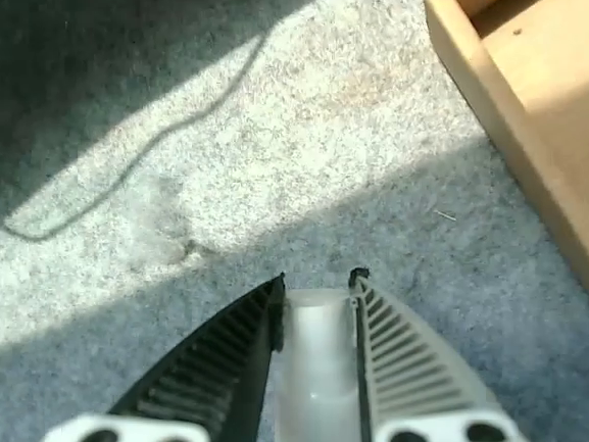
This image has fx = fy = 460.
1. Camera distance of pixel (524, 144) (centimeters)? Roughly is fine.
Around 11 cm
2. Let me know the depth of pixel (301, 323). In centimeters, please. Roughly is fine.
Around 13 cm
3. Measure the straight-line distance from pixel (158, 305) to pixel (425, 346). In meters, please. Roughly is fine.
Around 0.13 m
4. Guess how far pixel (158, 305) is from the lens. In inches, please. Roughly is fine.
Around 8 in
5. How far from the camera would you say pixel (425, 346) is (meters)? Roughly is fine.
Around 0.10 m
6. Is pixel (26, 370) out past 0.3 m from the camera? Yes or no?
No
